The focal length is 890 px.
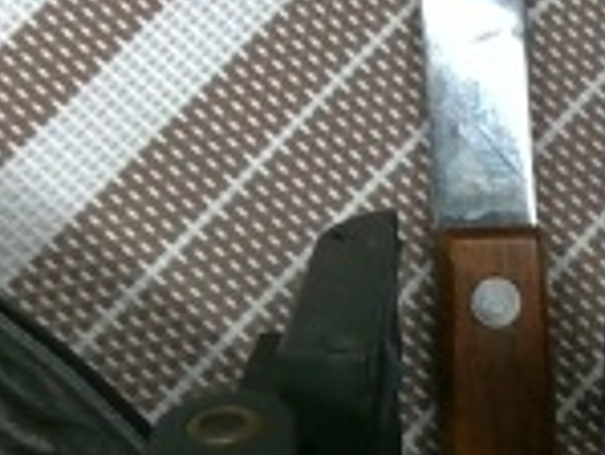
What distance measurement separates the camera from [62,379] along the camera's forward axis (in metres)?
0.09

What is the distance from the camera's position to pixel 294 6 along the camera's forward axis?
11.8 cm

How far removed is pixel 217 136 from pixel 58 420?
1.68 inches

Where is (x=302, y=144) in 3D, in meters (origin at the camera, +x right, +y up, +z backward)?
(0.000, 0.011, -0.116)

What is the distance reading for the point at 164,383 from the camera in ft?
0.37

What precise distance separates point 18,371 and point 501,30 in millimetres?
62

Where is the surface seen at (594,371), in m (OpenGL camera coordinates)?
(0.038, -0.019, -0.109)

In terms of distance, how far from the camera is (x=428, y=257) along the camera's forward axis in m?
0.10

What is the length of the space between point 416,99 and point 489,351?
3.9 centimetres

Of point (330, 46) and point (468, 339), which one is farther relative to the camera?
point (330, 46)

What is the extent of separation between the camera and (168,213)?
0.12 metres

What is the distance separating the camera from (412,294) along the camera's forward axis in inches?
3.82

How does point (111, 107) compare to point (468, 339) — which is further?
point (111, 107)

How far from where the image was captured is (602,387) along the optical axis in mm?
107

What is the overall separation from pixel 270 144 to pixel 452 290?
38 millimetres

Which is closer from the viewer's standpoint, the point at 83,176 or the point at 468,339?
the point at 468,339

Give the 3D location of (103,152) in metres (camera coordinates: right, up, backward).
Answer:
(-0.025, 0.010, -0.117)

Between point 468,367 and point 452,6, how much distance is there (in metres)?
0.04

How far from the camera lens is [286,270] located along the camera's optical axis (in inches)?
4.51

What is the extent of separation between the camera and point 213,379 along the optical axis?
0.11 m
